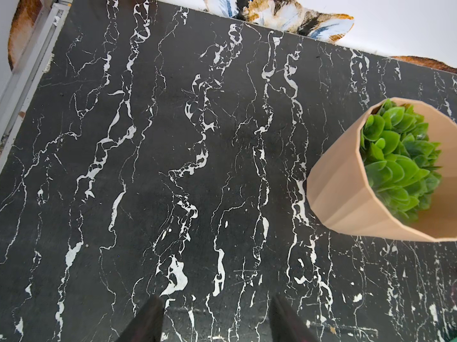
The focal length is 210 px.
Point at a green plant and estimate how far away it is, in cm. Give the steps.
Pixel: (400, 155)
Opposite edges: (374, 113), (429, 205)
Apparent size = sqrt((429 - 374)^2 + (205 - 113)^2) = 107 px
True size ≈ 10.3 cm
Distance from the camera = focal length * true size / apparent size = 210 * 10.3 / 107 = 20.2 cm
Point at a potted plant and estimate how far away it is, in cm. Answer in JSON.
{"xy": [434, 213], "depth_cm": 22.1}
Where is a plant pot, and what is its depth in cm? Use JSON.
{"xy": [347, 207], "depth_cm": 21.8}
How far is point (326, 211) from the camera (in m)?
0.26
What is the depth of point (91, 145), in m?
0.28
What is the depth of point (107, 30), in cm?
33.4
